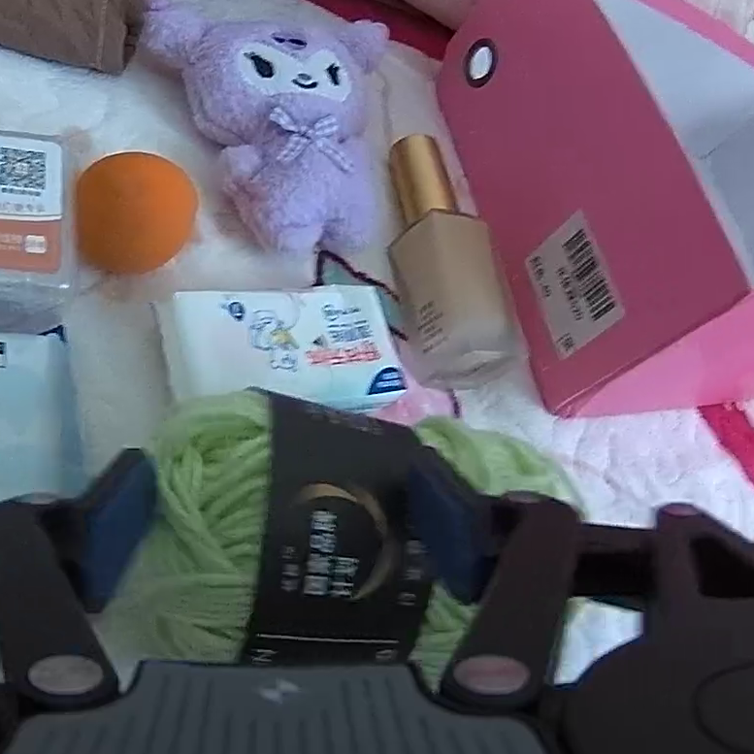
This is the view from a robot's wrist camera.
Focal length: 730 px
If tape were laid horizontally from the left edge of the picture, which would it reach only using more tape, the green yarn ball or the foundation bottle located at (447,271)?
the foundation bottle
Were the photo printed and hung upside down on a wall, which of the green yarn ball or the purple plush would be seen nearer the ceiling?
the green yarn ball
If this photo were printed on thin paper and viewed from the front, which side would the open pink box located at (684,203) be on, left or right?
right
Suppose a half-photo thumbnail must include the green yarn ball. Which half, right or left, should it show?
left
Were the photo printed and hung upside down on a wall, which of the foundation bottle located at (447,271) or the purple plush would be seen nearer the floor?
the purple plush
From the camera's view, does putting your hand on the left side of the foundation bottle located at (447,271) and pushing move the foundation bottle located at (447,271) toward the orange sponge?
no
